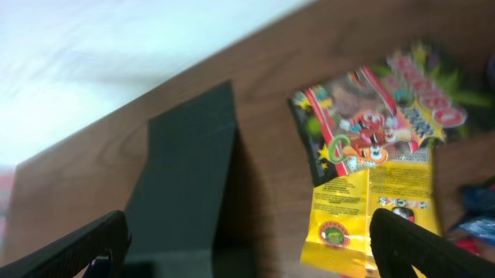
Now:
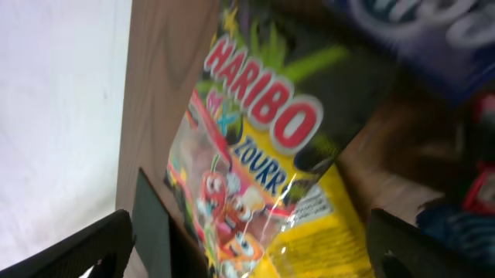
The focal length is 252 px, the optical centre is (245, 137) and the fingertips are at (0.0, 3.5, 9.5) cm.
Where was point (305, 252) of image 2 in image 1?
[397, 175]
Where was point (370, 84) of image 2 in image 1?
out of view
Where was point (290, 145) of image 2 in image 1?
[443, 123]
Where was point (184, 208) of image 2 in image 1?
[306, 121]
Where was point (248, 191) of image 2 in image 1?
[403, 130]
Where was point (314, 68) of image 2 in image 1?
[474, 102]
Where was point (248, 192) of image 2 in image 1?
[402, 130]
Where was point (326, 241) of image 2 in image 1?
[415, 174]
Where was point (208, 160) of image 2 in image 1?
[370, 105]
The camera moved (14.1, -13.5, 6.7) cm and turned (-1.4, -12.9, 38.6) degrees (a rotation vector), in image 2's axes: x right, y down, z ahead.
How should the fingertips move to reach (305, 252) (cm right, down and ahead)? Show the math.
In image 1: (397, 175)
Lens distortion: small
Corrected for the turn = (397, 175) rotated by (1.4, 12.9, -38.6) degrees = (470, 32)
Shift in y = 32 - 252 = -220 px
Pixels from centre = 32 - 137 = -105 px
Depth = (focal length * move down - pixels from centre * move ahead) / shift = (252 * (-13.5) - (-105) * 6.7) / (-220) = (-3402 - (-703.5)) / (-220) = -2698.5 / (-220) = 12.3 cm
Right of the camera = (x - centre x) * depth / focal length = (305 - 245) * 12.3 / 252 = 2.9 cm
Down from the camera = (y - centre y) * depth / focal length = (252 - 137) * 12.3 / 252 = 5.6 cm
Offset = (right, down, depth) - fingertips = (2.9, 5.6, 12.3) - (0.0, 3.5, 9.5) = (2.9, 2.1, 2.8) cm
Would closing now pinch that exact spot? no
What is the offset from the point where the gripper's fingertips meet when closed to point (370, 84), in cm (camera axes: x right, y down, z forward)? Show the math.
In image 1: out of view, so can't triangulate
Depth by eye ≈ 8.2 cm
Right of the camera = (x - centre x) * depth / focal length = (370 - 245) * 8.2 / 252 = 4.1 cm
Down from the camera = (y - centre y) * depth / focal length = (84 - 137) * 8.2 / 252 = -1.7 cm
Offset = (right, down, depth) - fingertips = (4.1, -1.7, 8.2) - (0.0, 3.5, 9.5) = (4.1, -5.2, -1.3) cm
Would closing now pinch that exact spot? no
